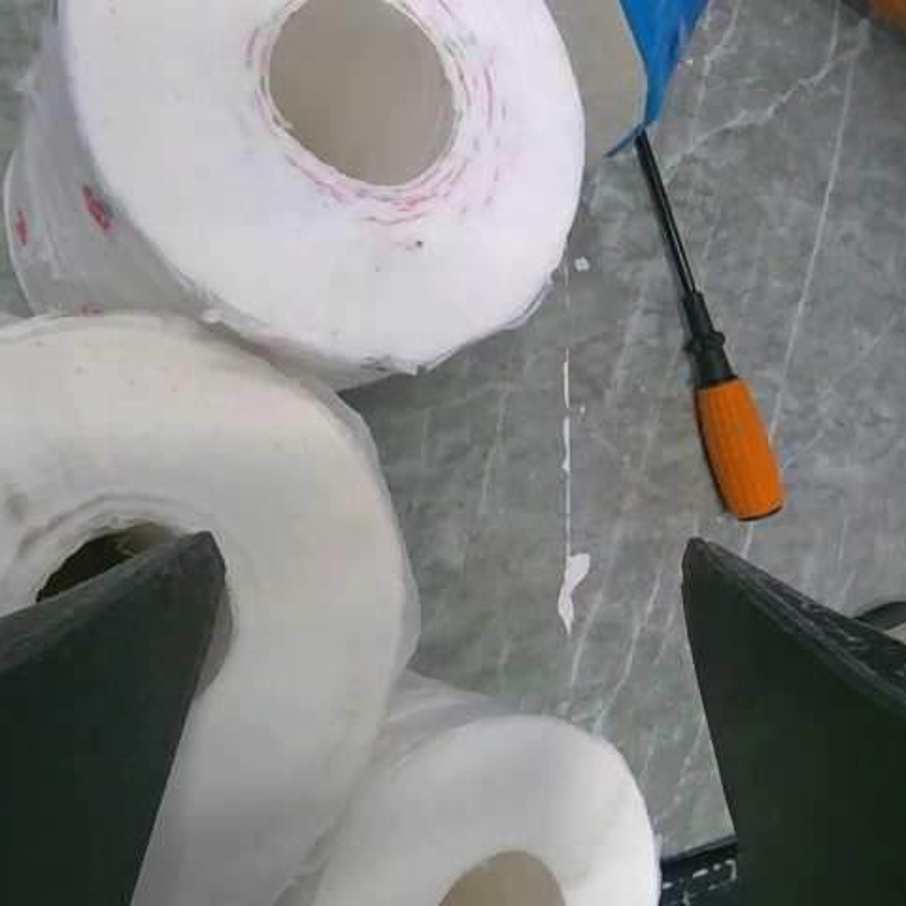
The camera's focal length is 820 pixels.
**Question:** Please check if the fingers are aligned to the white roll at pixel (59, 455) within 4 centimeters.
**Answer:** no

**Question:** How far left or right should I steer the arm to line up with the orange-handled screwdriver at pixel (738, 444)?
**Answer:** 12.0 centimeters right

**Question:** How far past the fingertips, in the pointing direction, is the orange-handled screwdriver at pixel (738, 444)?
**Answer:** approx. 15.4 centimeters

